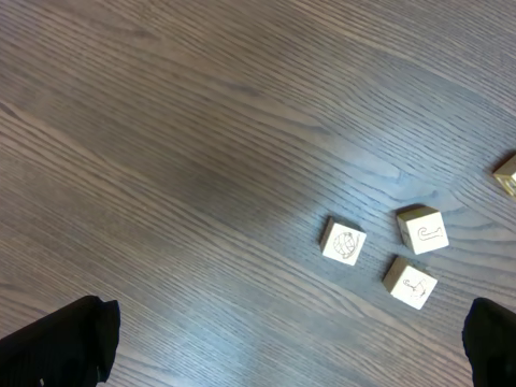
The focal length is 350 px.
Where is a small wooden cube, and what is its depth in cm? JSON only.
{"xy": [409, 283], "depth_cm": 29.7}
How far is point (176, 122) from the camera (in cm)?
32.0
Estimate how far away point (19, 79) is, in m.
0.323
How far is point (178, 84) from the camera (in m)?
0.315
